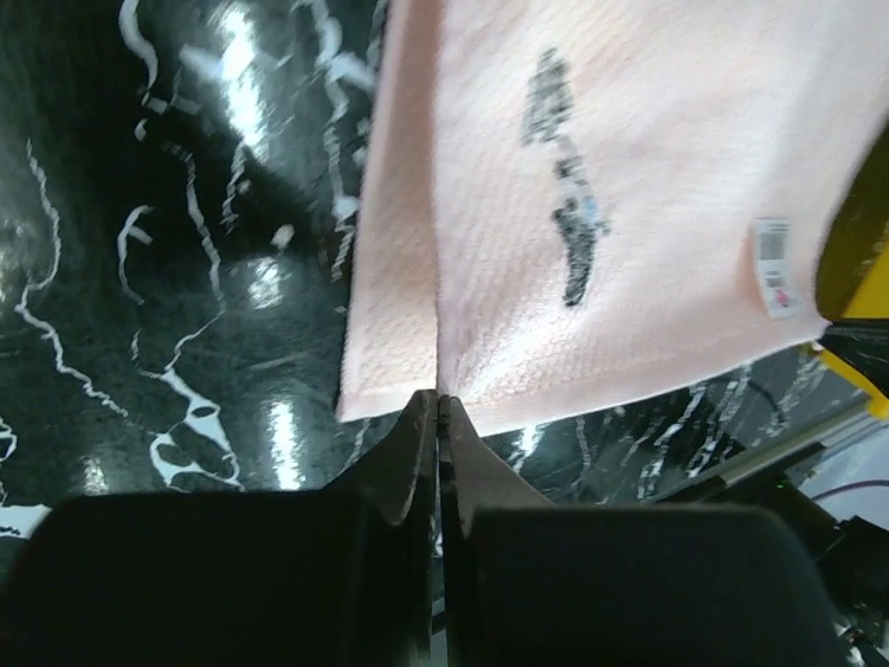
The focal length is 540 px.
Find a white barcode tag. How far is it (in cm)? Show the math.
Pixel: (770, 232)
Edges: (767, 218), (783, 317)
Span in the image = sqrt((783 - 767)^2 + (317 - 218)^2) = 100 px
True span ≈ 5.2 cm
Depth = focal length * true span / span in the image = 540 * 5.2 / 100 = 28.1 cm
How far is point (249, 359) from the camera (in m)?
0.176
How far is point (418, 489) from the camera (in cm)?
8.3
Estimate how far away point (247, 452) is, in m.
0.197
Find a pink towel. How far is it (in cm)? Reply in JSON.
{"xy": [618, 145], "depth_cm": 19.2}
